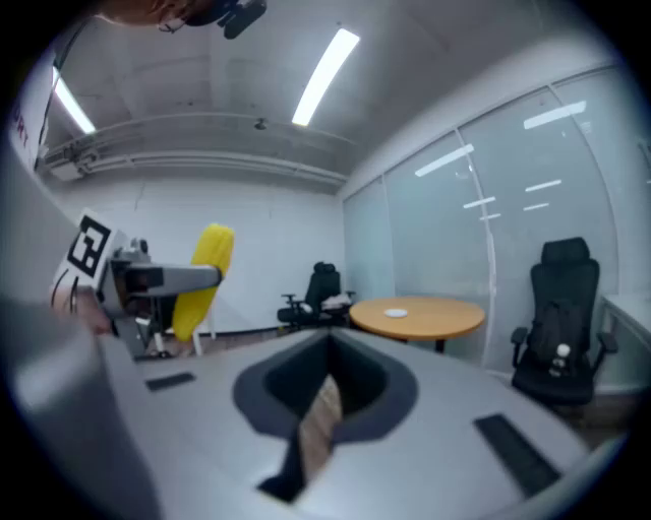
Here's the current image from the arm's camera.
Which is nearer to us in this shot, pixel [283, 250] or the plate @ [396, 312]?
the plate @ [396, 312]

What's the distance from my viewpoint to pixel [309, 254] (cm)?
270.8 cm

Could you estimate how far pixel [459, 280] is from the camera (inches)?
44.4 in

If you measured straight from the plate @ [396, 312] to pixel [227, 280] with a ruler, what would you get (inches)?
91.8 in

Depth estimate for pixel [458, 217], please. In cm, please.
112.9 cm

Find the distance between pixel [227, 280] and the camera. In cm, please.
211.6 cm

